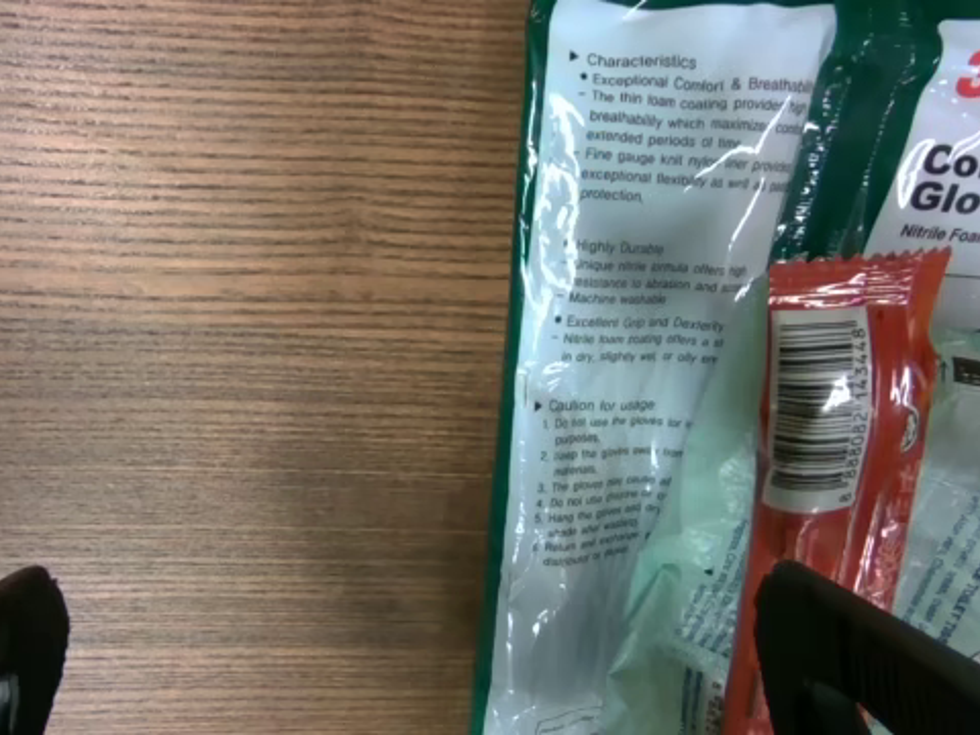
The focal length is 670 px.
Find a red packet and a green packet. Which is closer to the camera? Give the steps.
Red packet: at (852, 358), depth ≈ 10.0 cm
Green packet: at (970, 591), depth ≈ 12.6 cm
Depths: 10.0 < 12.6
Closer to the camera: red packet
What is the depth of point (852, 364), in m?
0.100
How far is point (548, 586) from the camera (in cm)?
14.8
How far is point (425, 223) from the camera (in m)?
0.143
